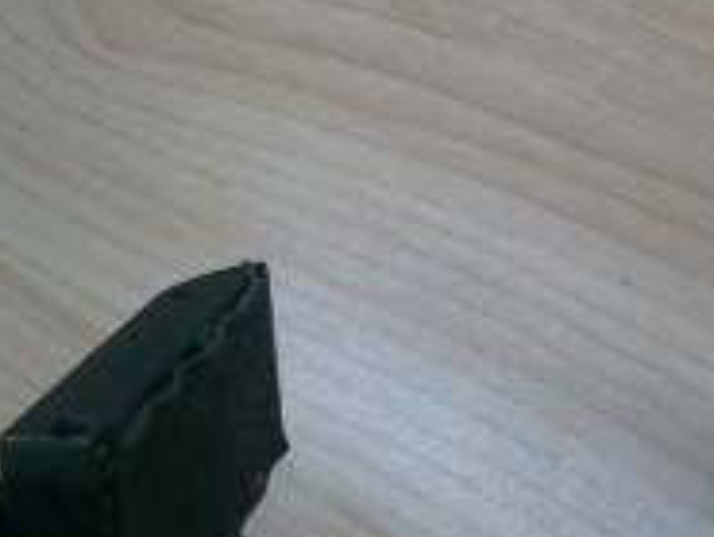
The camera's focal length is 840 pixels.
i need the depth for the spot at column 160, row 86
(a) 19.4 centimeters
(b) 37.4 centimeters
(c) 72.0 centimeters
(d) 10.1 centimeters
a
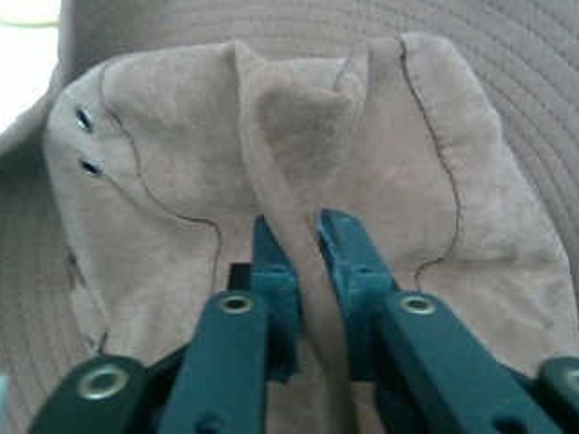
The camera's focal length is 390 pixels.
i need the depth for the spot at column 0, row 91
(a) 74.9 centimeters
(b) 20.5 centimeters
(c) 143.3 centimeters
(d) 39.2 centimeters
b
